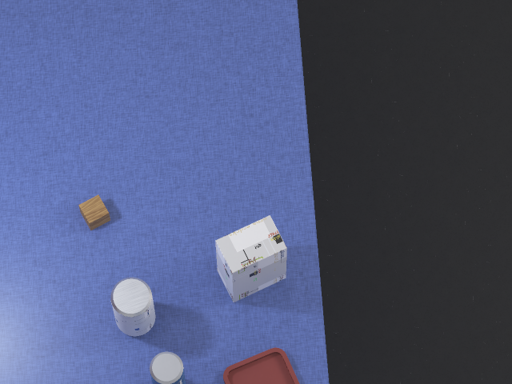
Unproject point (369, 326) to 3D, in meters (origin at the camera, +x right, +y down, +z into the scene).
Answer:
(0.226, 0.269, 4.098)

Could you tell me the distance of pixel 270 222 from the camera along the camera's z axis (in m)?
3.278

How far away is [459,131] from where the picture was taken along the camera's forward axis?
4240 mm

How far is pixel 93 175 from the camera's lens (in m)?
3.478

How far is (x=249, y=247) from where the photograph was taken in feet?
10.708

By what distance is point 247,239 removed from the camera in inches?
128.68

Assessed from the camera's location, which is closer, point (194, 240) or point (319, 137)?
point (194, 240)

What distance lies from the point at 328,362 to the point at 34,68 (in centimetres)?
92.7

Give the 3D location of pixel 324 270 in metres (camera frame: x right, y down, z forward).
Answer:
(0.138, 0.159, 4.138)

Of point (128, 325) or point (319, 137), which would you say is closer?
point (128, 325)

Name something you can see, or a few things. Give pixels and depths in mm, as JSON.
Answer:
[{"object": "can", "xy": [133, 306], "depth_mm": 3272}, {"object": "box", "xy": [251, 258], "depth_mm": 3258}]

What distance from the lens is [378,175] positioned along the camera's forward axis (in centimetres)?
420.7

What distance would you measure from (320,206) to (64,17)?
83.4 centimetres

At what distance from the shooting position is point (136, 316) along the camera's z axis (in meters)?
3.272

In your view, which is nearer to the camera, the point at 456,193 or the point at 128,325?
the point at 128,325

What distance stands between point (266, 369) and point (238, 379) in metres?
0.049

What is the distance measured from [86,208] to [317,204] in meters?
0.869

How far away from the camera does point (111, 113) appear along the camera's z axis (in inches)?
138.45
